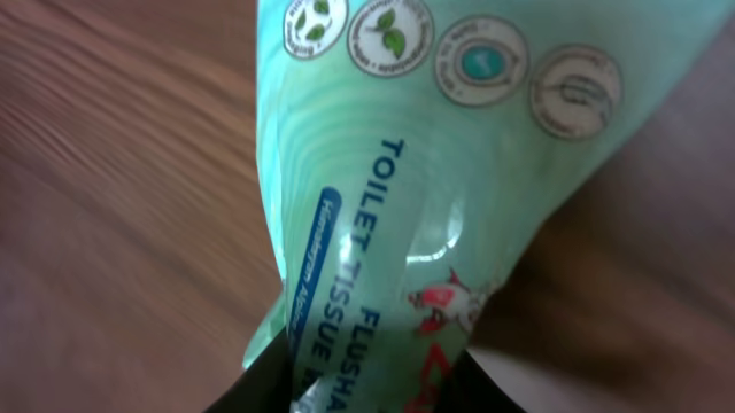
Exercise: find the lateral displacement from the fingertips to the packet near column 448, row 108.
Right by 1.5 cm
